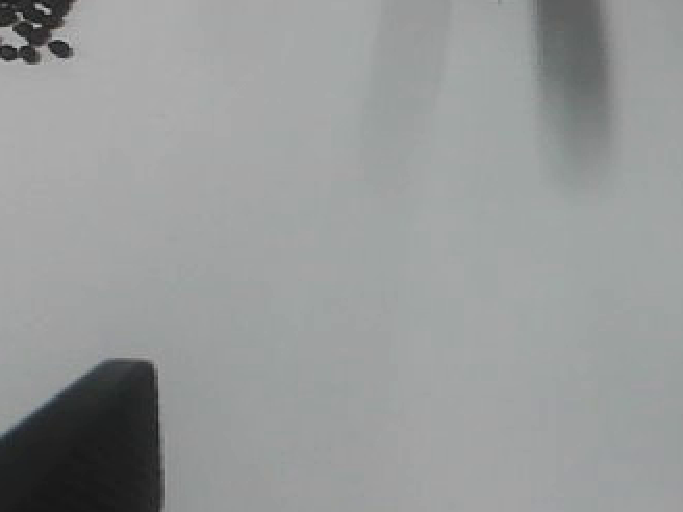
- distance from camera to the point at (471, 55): 478 mm
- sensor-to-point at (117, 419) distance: 109 mm
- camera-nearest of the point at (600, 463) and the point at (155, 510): the point at (155, 510)
